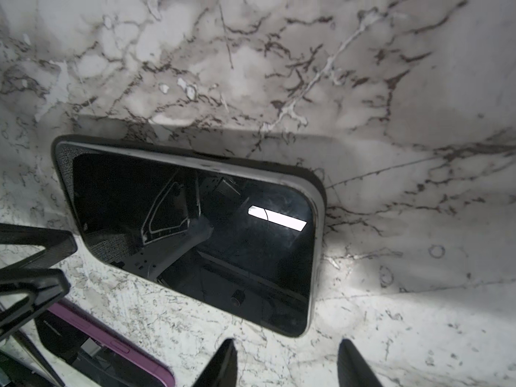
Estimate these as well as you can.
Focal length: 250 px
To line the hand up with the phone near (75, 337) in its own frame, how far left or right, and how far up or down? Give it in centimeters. left 18.2, down 9.9
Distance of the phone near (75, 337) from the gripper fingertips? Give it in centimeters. 22.4
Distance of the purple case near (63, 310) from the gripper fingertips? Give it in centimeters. 22.6
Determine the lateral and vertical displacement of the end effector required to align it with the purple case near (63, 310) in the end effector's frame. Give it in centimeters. left 19.1, down 7.7
